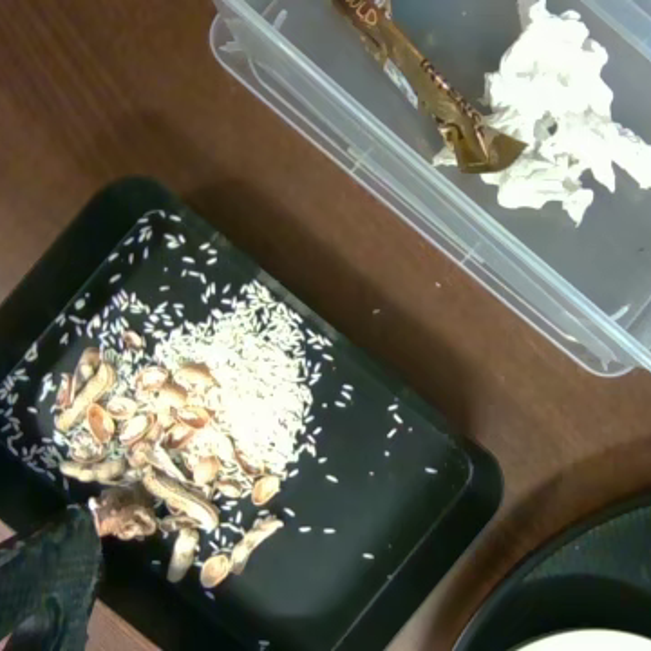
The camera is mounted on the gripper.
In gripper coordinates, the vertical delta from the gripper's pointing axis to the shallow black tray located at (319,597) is 8.7 inches down.
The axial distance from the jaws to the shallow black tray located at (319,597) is 6.6 inches.
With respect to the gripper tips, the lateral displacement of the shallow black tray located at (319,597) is 1.7 inches left.
